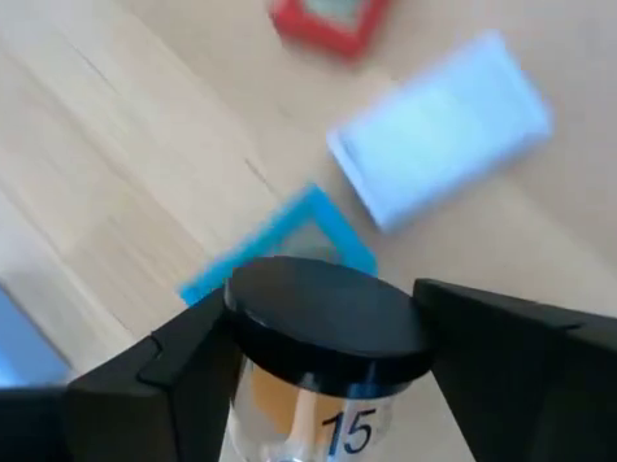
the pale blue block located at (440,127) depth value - 14 centimetres
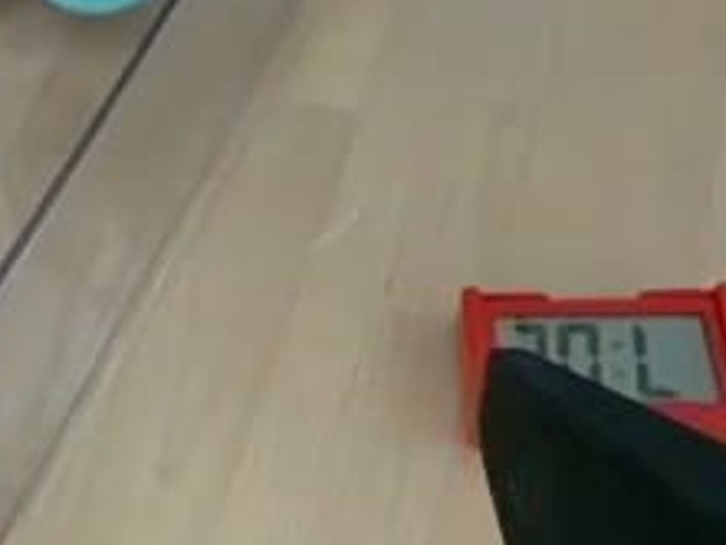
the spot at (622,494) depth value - 9 centimetres
